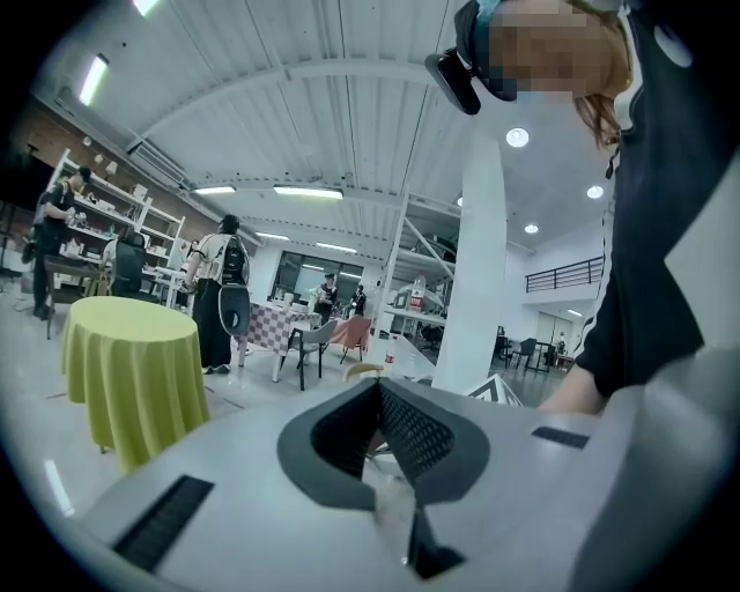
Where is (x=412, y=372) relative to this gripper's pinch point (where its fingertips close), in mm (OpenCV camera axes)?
(246, 510, 1041)

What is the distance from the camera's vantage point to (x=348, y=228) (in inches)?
171.47

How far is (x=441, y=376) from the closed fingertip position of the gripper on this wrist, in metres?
1.144

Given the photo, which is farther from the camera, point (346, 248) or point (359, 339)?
point (346, 248)

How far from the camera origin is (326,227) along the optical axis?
4.531m

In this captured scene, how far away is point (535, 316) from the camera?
5.351m

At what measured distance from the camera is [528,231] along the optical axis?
17.320 ft

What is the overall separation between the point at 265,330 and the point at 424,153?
278.9cm

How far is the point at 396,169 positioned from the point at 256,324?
8.856 ft

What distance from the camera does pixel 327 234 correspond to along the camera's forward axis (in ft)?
14.970

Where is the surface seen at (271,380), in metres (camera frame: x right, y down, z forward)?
(-1.127, 0.935, 1.569)

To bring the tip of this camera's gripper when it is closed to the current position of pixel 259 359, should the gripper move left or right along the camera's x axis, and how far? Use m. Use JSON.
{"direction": "left", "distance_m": 1.604}

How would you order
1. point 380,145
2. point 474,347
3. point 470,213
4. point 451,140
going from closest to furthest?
point 474,347 → point 470,213 → point 451,140 → point 380,145

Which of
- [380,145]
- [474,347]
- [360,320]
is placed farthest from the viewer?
[360,320]

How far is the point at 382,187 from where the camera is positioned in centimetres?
261.9

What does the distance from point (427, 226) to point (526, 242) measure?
7.495 metres

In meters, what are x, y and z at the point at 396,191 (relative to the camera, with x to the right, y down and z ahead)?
(0.325, -1.711, 2.623)

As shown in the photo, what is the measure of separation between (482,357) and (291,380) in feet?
6.221

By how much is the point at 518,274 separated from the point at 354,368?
755.2cm

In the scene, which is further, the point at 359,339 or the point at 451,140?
the point at 359,339

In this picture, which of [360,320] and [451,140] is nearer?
[451,140]

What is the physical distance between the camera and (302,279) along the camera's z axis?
15.860ft

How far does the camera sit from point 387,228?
3928mm

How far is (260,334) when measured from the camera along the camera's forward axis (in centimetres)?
163.9

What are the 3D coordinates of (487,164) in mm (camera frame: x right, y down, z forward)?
(870, -1016, 1031)

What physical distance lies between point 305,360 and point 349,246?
129.04 inches

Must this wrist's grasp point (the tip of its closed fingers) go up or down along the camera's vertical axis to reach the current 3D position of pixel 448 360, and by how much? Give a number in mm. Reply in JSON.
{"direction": "down", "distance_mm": 379}
